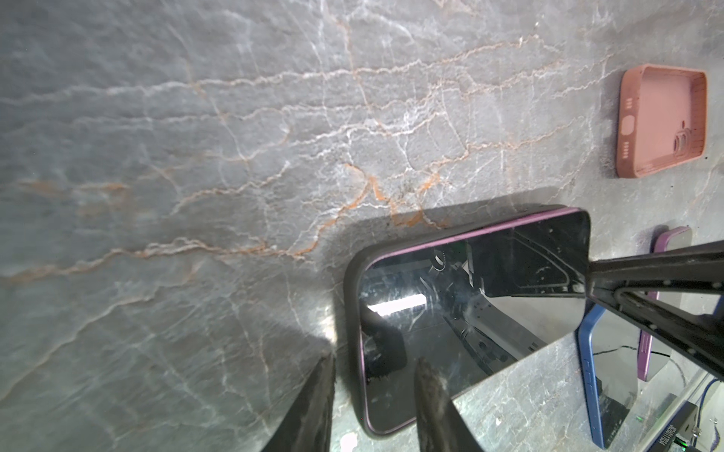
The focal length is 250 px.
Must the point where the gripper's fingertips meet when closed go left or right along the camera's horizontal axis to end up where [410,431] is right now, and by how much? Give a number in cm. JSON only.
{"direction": "right", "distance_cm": 2.0}

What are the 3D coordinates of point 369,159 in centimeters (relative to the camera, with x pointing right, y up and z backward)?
(0.0, 2.3, -9.7)

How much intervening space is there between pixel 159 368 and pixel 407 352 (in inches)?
3.21

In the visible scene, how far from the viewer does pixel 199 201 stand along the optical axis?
0.242 ft

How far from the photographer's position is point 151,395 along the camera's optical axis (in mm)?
74

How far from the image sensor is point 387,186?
10.2cm

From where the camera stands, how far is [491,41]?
0.119 metres

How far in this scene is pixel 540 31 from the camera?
5.30 inches

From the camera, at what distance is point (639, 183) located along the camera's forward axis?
216 millimetres

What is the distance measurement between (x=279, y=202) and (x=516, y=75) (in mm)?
132

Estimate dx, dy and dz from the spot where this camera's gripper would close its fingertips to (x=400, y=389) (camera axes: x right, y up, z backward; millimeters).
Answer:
(13, -12, -8)

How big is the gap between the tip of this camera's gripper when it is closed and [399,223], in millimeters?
54

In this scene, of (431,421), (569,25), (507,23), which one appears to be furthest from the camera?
(569,25)

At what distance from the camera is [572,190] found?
0.167m

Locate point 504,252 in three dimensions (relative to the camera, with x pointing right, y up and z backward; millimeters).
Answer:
(63, -13, -119)

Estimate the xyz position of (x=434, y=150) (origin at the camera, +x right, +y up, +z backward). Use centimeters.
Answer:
(2.8, 3.0, -11.1)

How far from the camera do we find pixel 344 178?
9.3 centimetres

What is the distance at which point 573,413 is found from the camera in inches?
8.09

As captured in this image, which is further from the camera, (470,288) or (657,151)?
(657,151)

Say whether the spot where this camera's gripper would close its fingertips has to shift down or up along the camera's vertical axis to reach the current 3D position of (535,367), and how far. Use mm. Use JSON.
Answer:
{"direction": "down", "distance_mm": 40}

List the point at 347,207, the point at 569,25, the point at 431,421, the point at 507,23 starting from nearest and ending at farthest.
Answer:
the point at 431,421, the point at 347,207, the point at 507,23, the point at 569,25

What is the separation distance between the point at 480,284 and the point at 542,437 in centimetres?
16.1

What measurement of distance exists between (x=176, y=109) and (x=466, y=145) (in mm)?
110

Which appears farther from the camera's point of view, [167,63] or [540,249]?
[540,249]

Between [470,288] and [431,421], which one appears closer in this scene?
[431,421]

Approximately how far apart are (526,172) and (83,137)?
0.178 meters

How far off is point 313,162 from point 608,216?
22.9 centimetres
